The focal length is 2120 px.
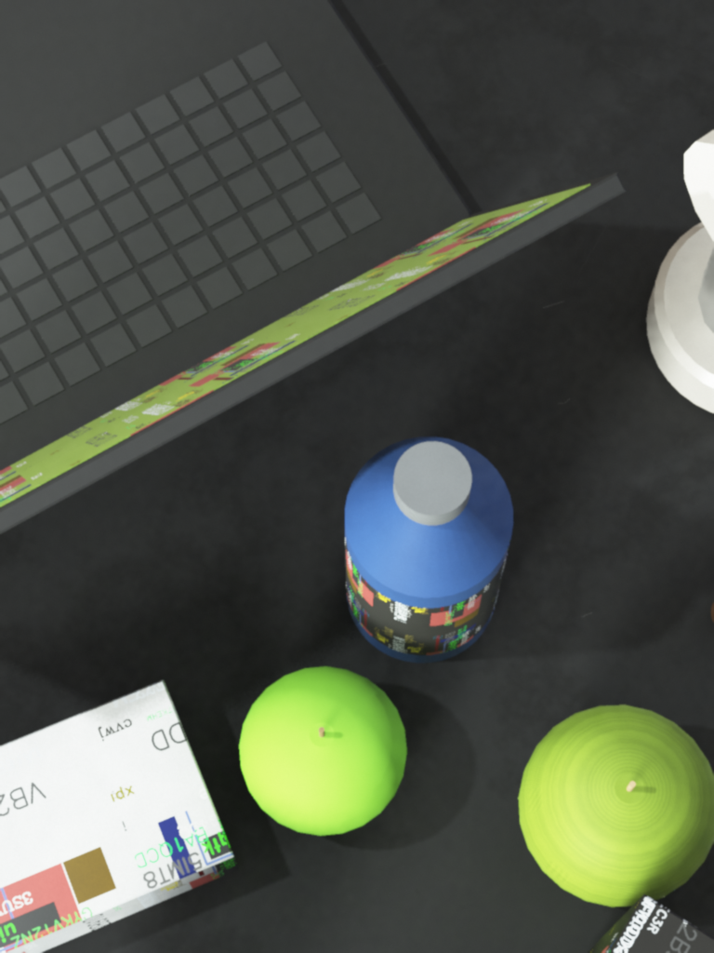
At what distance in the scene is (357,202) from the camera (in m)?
1.013

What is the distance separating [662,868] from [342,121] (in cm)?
39.3

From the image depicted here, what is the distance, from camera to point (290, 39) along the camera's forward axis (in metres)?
1.042

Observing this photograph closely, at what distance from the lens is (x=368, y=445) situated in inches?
38.88

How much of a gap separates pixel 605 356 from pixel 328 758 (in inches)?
9.85

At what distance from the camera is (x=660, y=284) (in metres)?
0.977

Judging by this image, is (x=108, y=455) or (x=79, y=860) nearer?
(x=108, y=455)

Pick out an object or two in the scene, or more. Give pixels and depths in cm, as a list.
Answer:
- bottle (426, 547): 83.3 cm

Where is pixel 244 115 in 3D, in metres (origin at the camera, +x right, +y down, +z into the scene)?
(-0.055, -0.175, 1.027)

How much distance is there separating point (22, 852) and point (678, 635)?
306 millimetres

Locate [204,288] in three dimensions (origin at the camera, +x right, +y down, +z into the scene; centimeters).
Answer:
(-7.2, -8.8, 99.9)

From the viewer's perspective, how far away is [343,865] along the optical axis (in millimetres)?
926

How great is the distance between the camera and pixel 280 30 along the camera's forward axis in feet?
3.423

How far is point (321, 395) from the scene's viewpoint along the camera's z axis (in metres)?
0.995

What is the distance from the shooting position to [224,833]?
35.14 inches

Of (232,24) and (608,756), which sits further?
(232,24)

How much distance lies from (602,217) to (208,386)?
0.290m

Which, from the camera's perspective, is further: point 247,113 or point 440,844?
point 247,113
